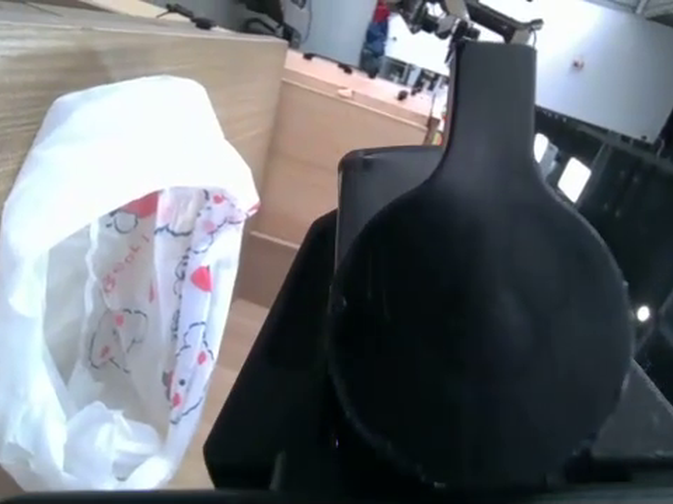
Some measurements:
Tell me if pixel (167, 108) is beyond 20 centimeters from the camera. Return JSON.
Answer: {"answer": true}
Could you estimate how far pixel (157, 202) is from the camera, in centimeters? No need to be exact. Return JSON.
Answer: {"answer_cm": 43}
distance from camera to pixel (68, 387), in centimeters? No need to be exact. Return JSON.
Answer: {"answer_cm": 43}
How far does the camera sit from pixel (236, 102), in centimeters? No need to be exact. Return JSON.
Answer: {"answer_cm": 59}
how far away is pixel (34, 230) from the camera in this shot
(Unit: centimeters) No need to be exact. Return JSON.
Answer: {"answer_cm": 26}
